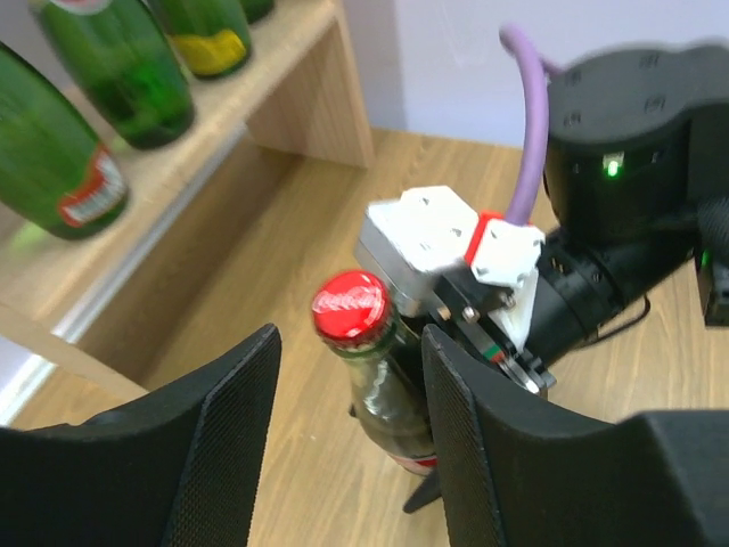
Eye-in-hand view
The point near [385, 397] — depth (mm)? Answer in a sentence.
The range from the camera to the point near [385, 397] is 182 mm.
How far into the scene is the point at [294, 318], counting from the camera (mm)? Answer in a sentence.
The point at [294, 318] appears at a camera distance of 486 mm.
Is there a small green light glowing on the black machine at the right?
Yes, it is lit
Compute the depth of the point at [47, 198] in camera coordinates. Measure in mm. Answer in a sentence.
The point at [47, 198] lies at roughly 256 mm from the camera.
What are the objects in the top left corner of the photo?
Green bottles
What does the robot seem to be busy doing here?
Passing a bottle between two grippers
Need to know if the point at [230, 239] is further from the camera than the point at [259, 31]. Yes or no?
yes
